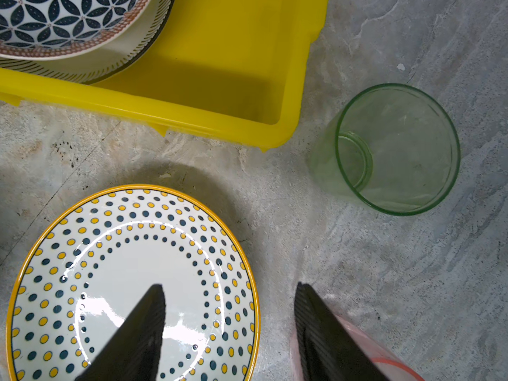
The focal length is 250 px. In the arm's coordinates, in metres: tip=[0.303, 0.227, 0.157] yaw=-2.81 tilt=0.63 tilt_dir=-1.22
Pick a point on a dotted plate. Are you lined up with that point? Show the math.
Dotted plate: at (138, 237)
Spot straight below the gripper: (227, 243)
Offset right in the image ≈ -0.083 m
Offset up in the image ≈ 0.001 m
Image right, in the arm's axes = (cos(yaw), sin(yaw)) = (cos(-2.81), sin(-2.81)) = (-0.946, -0.326)
Image up, in the arm's axes = (-sin(yaw), cos(yaw)) = (0.326, -0.946)
Move = offset right × image right + offset up × image up = -0.083 × (-0.946, -0.326) + 0.001 × (0.326, -0.946) = (0.079, 0.026) m
Target = tip + move = (0.303, 0.227) + (0.079, 0.026) = (0.382, 0.253) m
Distance to move = √(0.079² + 0.026²) = 0.083 m
Lined up (within 0.02 m)? 0.083 ≥ 0.02, so no
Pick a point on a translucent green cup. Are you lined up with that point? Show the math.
Translucent green cup: at (384, 157)
Spot straight below the gripper: (227, 243)
Offset right in the image ≈ 0.150 m
Offset up in the image ≈ 0.072 m
Image right, in the arm's axes = (cos(yaw), sin(yaw)) = (cos(-2.81), sin(-2.81)) = (-0.946, -0.326)
Image up, in the arm's axes = (-sin(yaw), cos(yaw)) = (0.326, -0.946)
Move = offset right × image right + offset up × image up = 0.150 × (-0.946, -0.326) + 0.072 × (0.326, -0.946) = (-0.118, -0.117) m
Target = tip + move = (0.303, 0.227) + (-0.118, -0.117) = (0.185, 0.110) m
Distance to move = √((-0.118)² + (-0.117)²) = 0.166 m
Lined up (within 0.02 m)? 0.166 ≥ 0.02, so no
